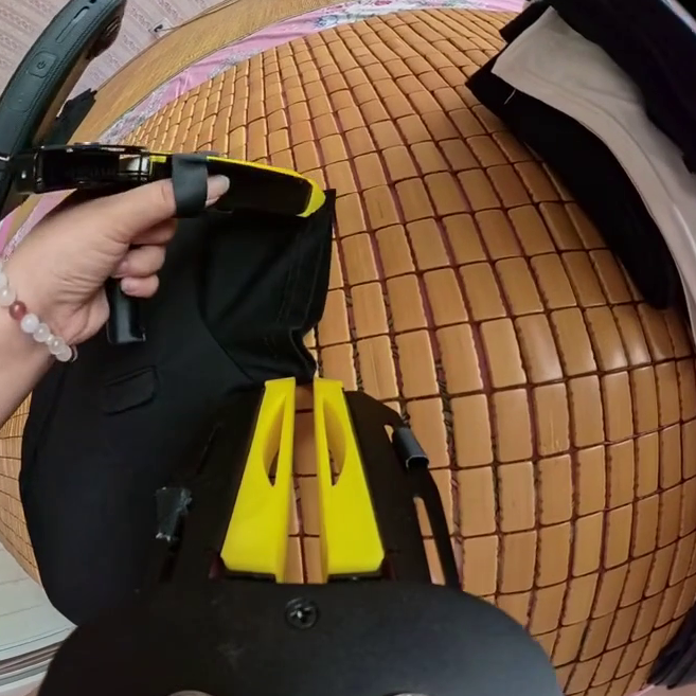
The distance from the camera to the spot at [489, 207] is 6.0 in.
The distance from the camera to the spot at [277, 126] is 8.4 in.
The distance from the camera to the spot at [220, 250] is 7.3 in.
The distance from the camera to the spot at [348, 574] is 2.0 in.
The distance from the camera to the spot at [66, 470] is 7.2 in.
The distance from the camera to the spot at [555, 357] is 4.9 in.
